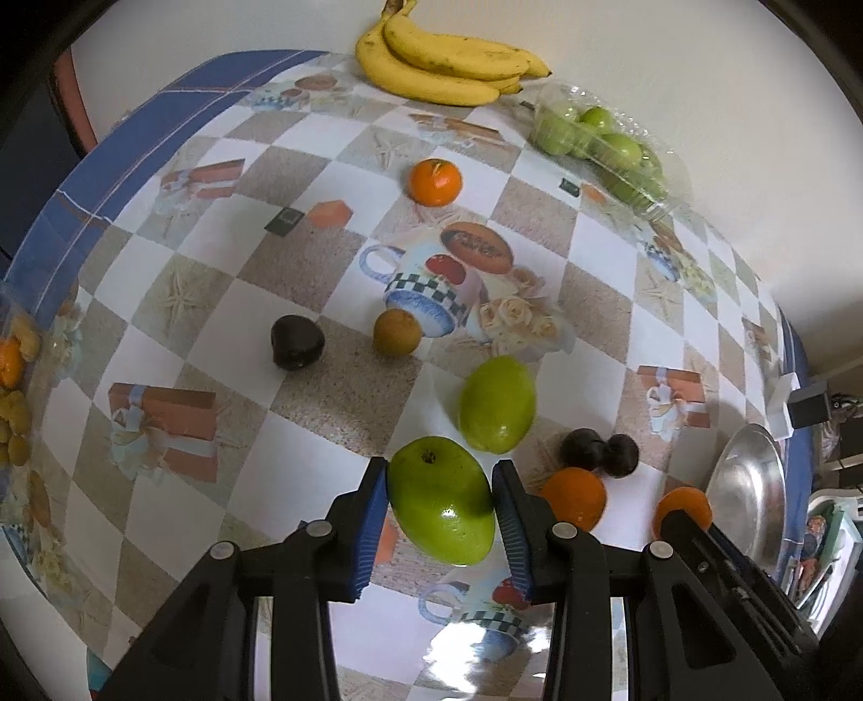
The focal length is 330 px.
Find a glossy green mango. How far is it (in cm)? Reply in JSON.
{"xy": [441, 506], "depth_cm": 9.8}
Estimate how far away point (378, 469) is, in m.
0.106
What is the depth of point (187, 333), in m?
0.161
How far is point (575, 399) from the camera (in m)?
0.199
